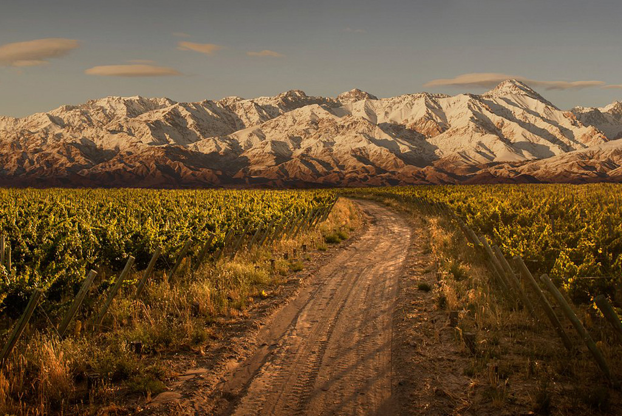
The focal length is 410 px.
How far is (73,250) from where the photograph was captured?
10672mm

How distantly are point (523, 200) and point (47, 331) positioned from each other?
26099 millimetres

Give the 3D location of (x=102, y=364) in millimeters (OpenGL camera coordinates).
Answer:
(-3557, -2674, -7016)

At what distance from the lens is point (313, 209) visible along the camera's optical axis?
29594mm

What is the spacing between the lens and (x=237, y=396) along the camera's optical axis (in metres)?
6.59

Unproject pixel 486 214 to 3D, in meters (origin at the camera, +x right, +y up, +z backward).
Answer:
(8.35, -0.30, -19.55)

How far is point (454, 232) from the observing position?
72.0 feet

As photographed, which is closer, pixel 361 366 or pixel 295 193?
pixel 361 366

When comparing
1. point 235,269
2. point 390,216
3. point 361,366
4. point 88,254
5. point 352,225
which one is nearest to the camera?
point 361,366

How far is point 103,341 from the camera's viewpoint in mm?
8398

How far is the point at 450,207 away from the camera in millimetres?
26438

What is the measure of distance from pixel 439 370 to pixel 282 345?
10.4ft

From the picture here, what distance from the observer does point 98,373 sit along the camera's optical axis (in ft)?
22.1

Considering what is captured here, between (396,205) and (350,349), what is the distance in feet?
149

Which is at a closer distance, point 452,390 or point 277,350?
point 452,390

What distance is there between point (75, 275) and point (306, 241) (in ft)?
43.7

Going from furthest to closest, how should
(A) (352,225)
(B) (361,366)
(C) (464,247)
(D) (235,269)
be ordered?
(A) (352,225)
(C) (464,247)
(D) (235,269)
(B) (361,366)

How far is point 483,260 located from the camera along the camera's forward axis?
1377cm

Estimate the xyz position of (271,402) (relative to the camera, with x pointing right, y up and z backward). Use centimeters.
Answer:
(-61, -303, -638)

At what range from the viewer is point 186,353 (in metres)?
8.08

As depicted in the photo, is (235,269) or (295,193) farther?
(295,193)

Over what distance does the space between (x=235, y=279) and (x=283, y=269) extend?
8.27ft

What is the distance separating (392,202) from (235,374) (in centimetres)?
5244
